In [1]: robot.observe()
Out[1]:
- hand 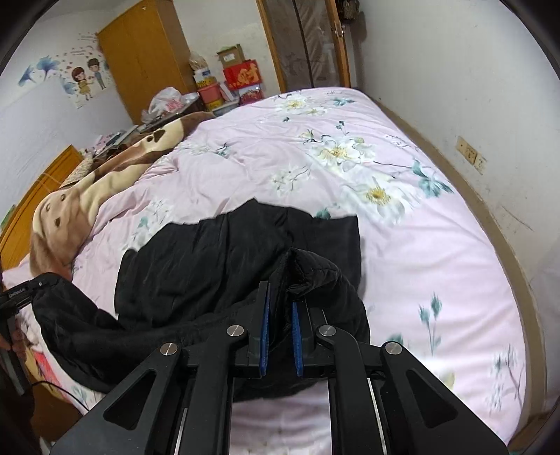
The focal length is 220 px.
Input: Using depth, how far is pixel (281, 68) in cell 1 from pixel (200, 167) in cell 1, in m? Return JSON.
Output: {"result_m": 2.37}
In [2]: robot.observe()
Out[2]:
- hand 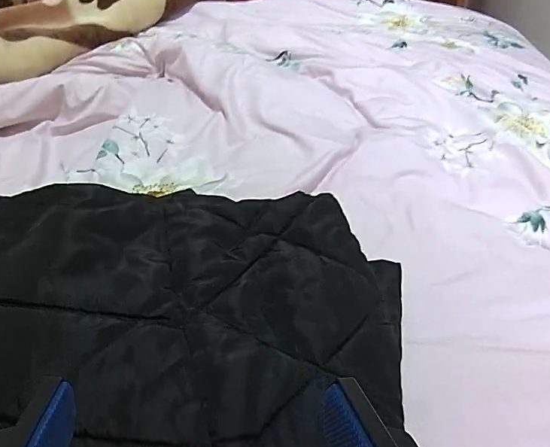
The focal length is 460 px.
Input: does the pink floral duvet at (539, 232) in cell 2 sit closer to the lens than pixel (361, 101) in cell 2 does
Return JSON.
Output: {"result": true}
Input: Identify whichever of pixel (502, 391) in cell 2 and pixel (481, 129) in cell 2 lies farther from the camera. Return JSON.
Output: {"result": "pixel (481, 129) in cell 2"}
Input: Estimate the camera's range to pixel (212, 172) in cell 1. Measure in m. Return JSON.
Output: {"result_m": 0.64}
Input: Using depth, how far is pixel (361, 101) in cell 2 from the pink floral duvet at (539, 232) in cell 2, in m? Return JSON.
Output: {"result_m": 0.33}
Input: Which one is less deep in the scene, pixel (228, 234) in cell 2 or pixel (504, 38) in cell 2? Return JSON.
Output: {"result": "pixel (228, 234) in cell 2"}
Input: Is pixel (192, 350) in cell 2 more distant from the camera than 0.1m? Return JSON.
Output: {"result": true}
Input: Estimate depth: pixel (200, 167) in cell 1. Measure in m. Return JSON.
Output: {"result_m": 0.67}
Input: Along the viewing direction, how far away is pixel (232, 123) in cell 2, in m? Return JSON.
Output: {"result_m": 0.64}
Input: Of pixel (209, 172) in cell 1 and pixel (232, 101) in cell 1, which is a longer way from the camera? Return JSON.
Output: {"result": "pixel (232, 101) in cell 1"}
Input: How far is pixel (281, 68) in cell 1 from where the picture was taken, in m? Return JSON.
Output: {"result_m": 2.12}
